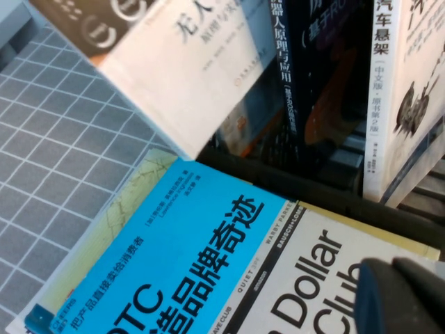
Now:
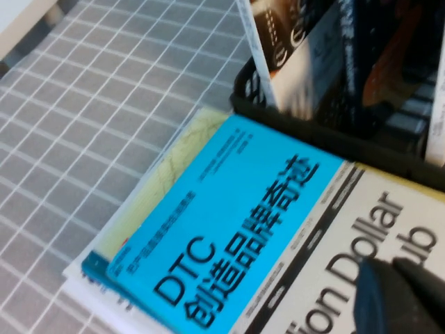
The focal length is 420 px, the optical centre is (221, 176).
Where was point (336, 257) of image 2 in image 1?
[281, 298]
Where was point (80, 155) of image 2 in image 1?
[28, 199]
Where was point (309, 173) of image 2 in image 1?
[255, 213]
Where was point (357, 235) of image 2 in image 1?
[300, 274]
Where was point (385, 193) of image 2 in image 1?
[325, 231]
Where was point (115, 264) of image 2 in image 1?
[59, 319]
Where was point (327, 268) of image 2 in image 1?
[272, 311]
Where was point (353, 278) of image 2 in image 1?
[297, 318]
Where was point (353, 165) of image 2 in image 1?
[295, 203]
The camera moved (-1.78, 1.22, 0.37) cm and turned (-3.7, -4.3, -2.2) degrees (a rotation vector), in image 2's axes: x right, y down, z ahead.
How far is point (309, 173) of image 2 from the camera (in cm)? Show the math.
Same point in image 1: (255, 213)
Lens distortion: small
Corrected for the turn = (255, 213) rotated by (3.7, 4.3, 2.2) degrees = (286, 188)
Disparity in x = 286 - 309 = -23 px
Pixels from centre = 286 - 221 = 65 px
Depth = (focal length × move right - pixels from centre × move ahead) / disparity = (420 × (-1.78) - 65 × 0.37) / (-23) = (-747.6 - 24.05) / (-23) = -771.65 / (-23) = 33.5 cm
